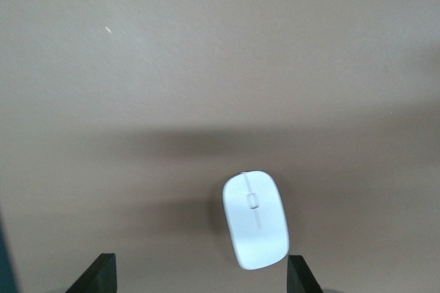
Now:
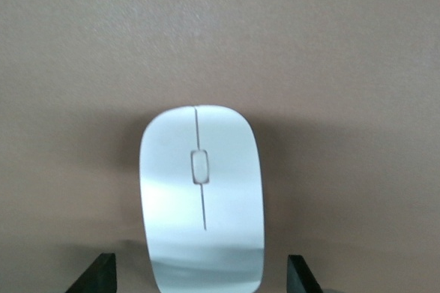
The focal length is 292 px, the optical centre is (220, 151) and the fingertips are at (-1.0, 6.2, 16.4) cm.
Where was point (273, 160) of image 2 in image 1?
[285, 191]
